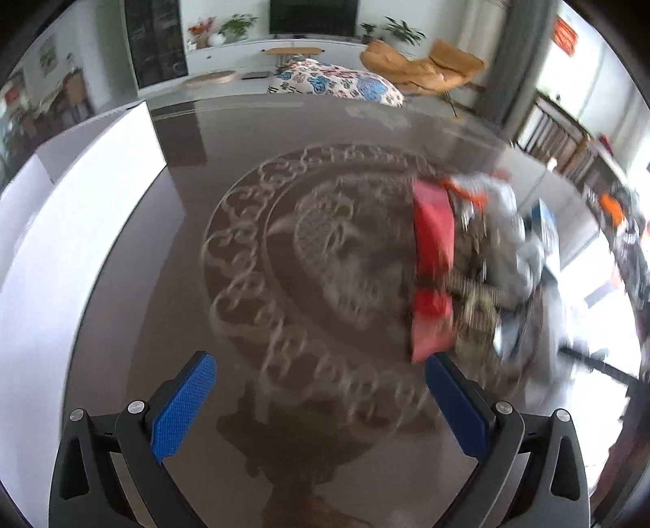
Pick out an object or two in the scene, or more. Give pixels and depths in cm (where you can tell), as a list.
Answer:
- white container (61,226)
- pale scrollwork medallion (259,268): 19.1 cm
- red packet (433,231): 15.0 cm

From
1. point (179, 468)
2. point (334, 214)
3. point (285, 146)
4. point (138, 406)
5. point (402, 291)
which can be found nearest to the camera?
point (138, 406)

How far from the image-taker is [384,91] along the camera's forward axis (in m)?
0.575

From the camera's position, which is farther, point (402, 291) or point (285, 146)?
point (285, 146)

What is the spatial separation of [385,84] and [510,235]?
27.60 inches

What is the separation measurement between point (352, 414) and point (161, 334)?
0.147m

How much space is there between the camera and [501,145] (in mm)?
385

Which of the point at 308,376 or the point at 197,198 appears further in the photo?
the point at 197,198

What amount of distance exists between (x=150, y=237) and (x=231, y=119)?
0.241 metres

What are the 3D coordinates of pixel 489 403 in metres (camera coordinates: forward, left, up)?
(0.064, -0.059, -0.042)

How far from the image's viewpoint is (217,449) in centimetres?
12.5

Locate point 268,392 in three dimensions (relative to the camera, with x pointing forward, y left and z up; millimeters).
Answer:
(148, 33, -71)

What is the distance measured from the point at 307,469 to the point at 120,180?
0.999 ft

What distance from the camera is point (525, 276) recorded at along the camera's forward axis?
0.158 metres

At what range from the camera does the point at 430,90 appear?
1152mm

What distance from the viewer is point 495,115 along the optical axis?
58.33 inches

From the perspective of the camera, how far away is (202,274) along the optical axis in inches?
7.24

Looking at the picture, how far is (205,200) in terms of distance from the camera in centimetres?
22.3
